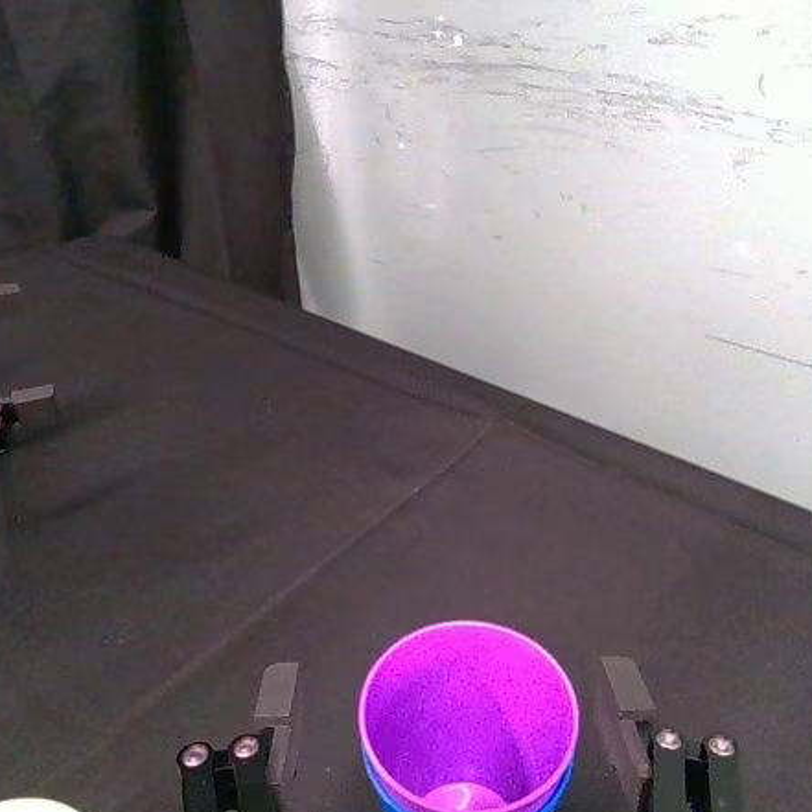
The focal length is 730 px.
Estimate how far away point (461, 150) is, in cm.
78.6
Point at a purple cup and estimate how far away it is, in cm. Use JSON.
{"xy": [466, 707], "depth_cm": 25.8}
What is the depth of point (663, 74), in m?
0.605
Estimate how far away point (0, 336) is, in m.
0.627
